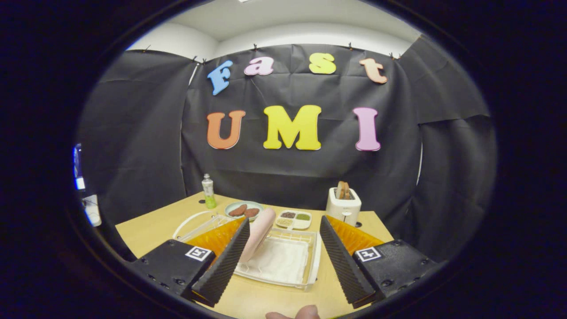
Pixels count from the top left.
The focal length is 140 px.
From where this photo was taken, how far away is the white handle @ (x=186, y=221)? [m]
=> The camera is 0.465 m from the white handle @ (x=186, y=221).
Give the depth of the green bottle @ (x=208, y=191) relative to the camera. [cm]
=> The depth is 63.4 cm.
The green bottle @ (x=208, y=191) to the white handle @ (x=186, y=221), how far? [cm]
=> Roughly 22.2 cm.
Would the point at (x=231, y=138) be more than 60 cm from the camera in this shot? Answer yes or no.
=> Yes
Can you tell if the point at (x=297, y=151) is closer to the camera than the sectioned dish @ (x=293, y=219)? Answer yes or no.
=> No
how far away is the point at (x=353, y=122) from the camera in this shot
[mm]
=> Maybe 747 mm.
